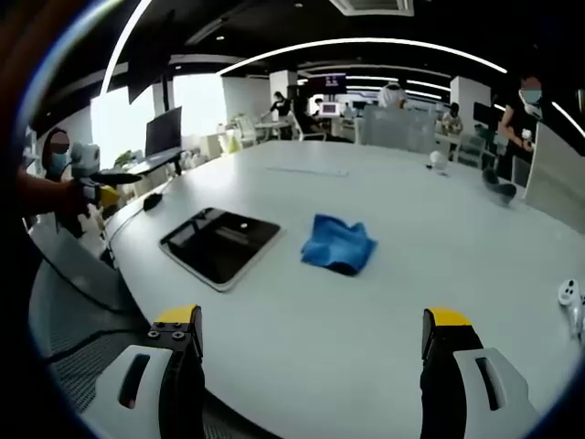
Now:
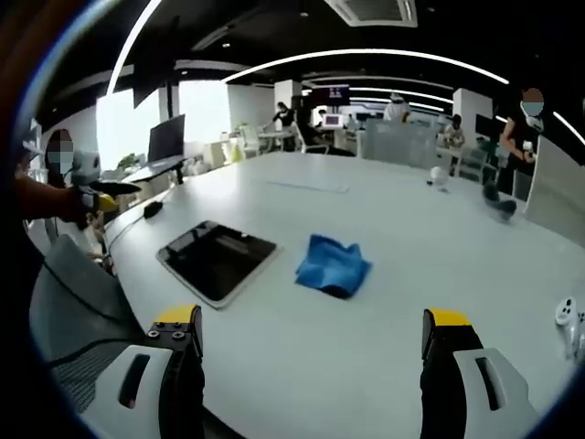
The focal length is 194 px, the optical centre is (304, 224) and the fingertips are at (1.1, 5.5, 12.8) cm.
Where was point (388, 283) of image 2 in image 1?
[394, 261]
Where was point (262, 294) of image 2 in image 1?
[267, 275]
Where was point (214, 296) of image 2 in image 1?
[218, 280]
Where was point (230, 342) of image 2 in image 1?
[236, 325]
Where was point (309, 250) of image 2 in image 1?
[313, 229]
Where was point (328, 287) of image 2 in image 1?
[335, 264]
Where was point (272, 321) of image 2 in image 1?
[278, 301]
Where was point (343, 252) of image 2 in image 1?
[347, 230]
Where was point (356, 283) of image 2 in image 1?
[363, 261]
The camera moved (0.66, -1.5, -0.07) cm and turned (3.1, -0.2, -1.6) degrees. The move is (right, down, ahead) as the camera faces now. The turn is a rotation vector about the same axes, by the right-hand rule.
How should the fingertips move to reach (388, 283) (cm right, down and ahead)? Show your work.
In image 1: (394, 261)
Lens distortion: small
Corrected for the turn = (394, 261) rotated by (-3.1, 0.2, 1.6) degrees = (395, 275)
Shift in y = 275 − 283 = -8 px, too small to triangulate
Depth by eye ≈ 25.8 cm
Right of the camera ≈ 12.5 cm
Down from the camera ≈ 8.8 cm
Offset = (right, down, depth) − fingertips = (12.5, 8.8, 25.8) − (1.1, 5.5, 12.8) = (11.4, 3.3, 13.0) cm
Would closing now pinch that exact spot? no
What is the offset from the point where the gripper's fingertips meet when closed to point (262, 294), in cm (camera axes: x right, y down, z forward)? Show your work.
In image 1: (267, 275)
Lens distortion: small
Corrected for the turn = (267, 275) rotated by (-3.1, 0.2, 1.6) degrees = (266, 285)
Shift in y = 285 − 294 = -9 px, too small to triangulate
Depth by eye ≈ 25.5 cm
Right of the camera ≈ -5.8 cm
Down from the camera ≈ 9.8 cm
Offset = (right, down, depth) − fingertips = (-5.8, 9.8, 25.5) − (1.1, 5.5, 12.8) = (-6.9, 4.3, 12.7) cm
Would closing now pinch that exact spot? no
